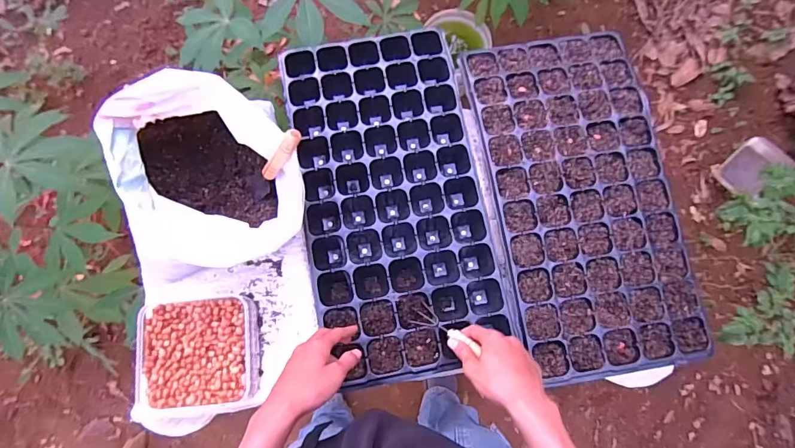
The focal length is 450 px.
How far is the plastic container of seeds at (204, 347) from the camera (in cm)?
63.9
